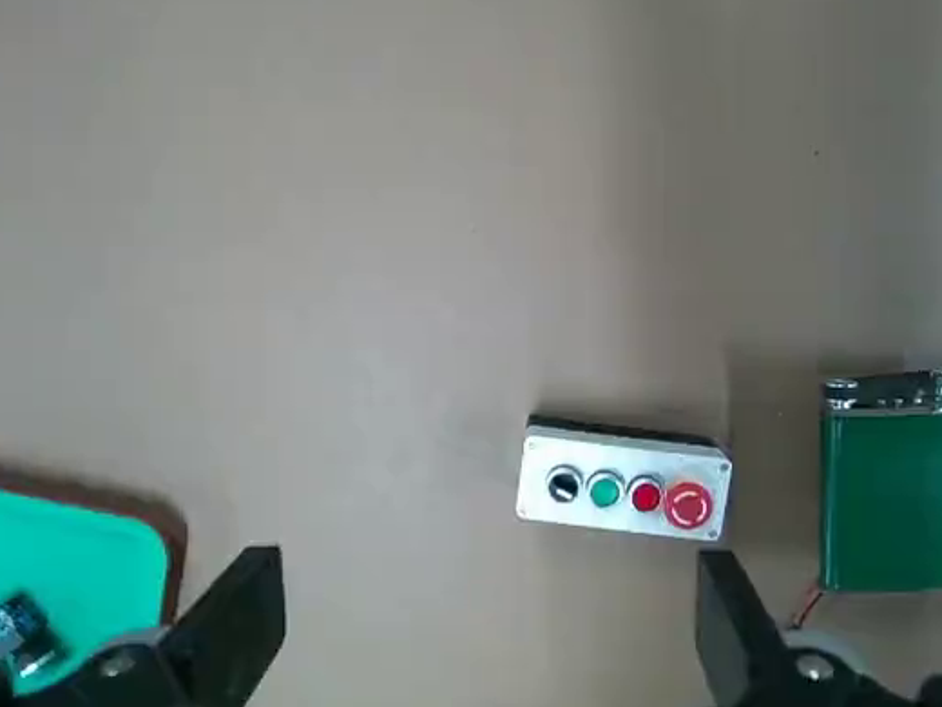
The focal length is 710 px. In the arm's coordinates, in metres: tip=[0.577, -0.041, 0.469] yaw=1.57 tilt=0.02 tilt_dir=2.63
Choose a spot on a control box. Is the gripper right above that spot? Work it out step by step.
Control box: pixel (611, 477)
Going straight down, the gripper lands at: (525, 333)
Offset right in the image: about 0.069 m
Offset up in the image: about -0.110 m
Image right, in the arm's axes = (cos(yaw), sin(yaw)) = (cos(1.57), sin(1.57)) = (0.001, 1.000)
Image up, in the arm's axes = (-sin(yaw), cos(yaw)) = (-1.000, 0.001)
Move = offset right * image right + offset up * image up = 0.069 * (0.001, 1.000) + (-0.110) * (-1.000, 0.001) = (0.110, 0.069) m
New position = tip + move = (0.577, -0.041) + (0.110, 0.069) = (0.687, 0.028) m
Length of the move = sqrt(0.110^2 + 0.069^2) = 0.130 m
Lined up (within 0.02 m)? 0.130 >= 0.02, so no
